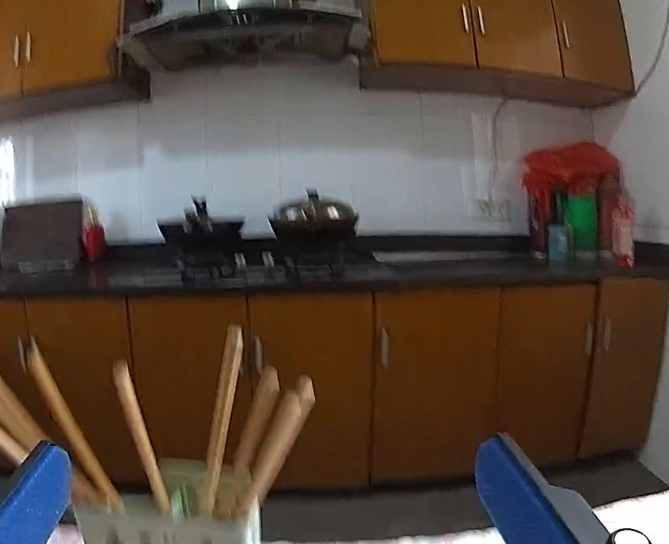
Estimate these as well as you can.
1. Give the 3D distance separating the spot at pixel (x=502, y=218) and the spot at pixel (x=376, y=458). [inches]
approx 46 in
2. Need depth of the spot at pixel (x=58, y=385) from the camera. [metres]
Roughly 1.42 m.
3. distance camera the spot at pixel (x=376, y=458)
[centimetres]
154 cm from the camera.
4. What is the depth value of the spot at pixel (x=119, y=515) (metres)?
Estimated at 0.28 m.
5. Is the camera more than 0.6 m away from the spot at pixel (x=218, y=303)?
yes
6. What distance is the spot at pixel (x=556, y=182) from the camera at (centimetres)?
The spot at pixel (x=556, y=182) sits about 186 cm away.
